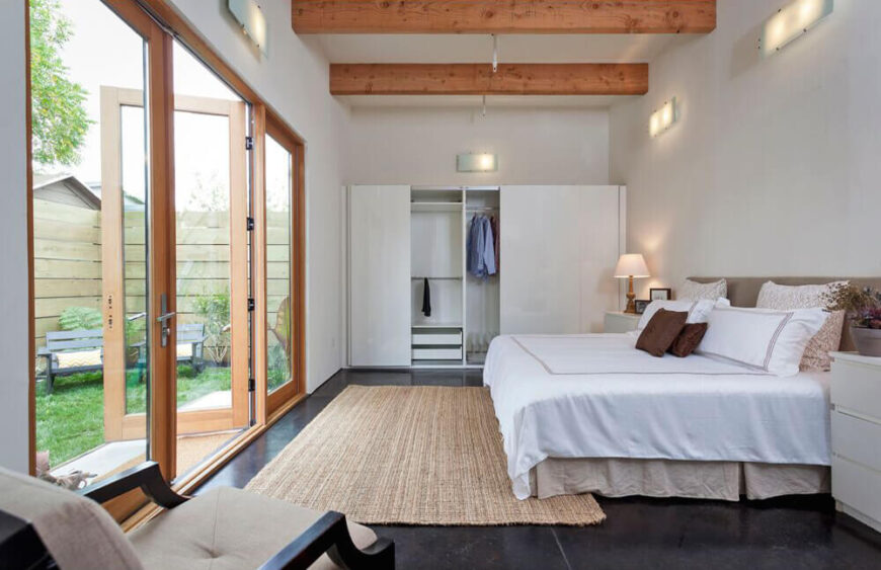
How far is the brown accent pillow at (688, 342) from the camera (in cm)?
268.6
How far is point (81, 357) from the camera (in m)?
1.639
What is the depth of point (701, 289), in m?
3.341
